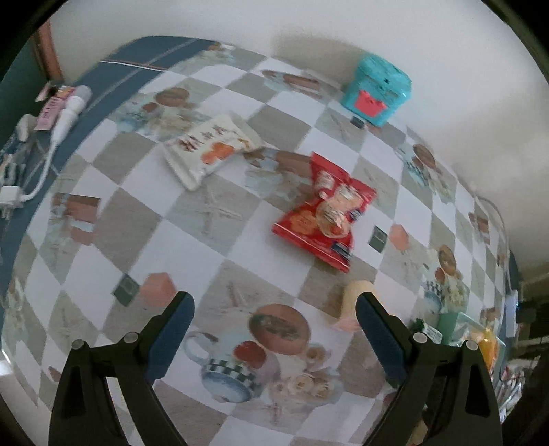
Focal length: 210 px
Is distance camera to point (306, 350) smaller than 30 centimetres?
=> yep
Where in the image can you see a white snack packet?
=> (211, 149)
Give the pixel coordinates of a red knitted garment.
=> no red knitted garment in this image
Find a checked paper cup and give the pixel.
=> checked paper cup not found
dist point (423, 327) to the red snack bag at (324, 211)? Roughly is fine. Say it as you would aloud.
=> sixteen centimetres
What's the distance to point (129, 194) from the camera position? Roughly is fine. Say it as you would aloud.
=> sixteen centimetres
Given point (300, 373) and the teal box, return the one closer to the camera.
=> point (300, 373)
